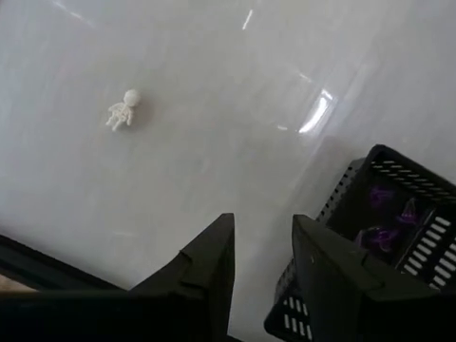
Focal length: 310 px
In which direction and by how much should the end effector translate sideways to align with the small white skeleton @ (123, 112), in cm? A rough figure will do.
Left by 10 cm.
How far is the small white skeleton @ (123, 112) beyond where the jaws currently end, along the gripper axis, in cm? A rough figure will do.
14 cm.
